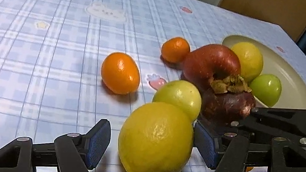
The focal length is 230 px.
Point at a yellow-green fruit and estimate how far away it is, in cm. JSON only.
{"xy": [178, 98], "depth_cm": 19.9}
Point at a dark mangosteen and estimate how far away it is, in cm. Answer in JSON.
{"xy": [227, 105], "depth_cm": 20.8}
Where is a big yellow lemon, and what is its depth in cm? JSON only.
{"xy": [155, 142], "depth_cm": 14.2}
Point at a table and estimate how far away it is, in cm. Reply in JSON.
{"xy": [2, 53], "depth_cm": 21.1}
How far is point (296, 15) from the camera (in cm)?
66.2
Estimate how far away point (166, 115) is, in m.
0.154
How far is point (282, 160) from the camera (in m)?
0.071
